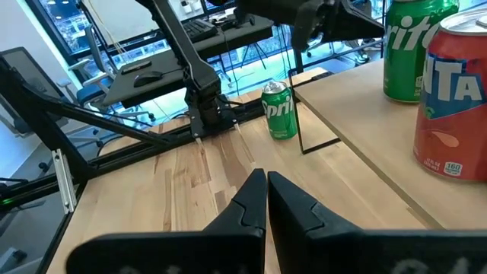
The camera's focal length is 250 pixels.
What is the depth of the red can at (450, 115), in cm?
19.5
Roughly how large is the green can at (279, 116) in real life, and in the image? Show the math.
Physical size: about 12.9 cm
Edges: (273, 81), (284, 138)
Size in pixels = sqrt((284 - 273)^2 + (138 - 81)^2) = 58 px
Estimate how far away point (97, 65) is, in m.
2.598
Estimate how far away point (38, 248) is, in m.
1.681
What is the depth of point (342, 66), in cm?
280.4
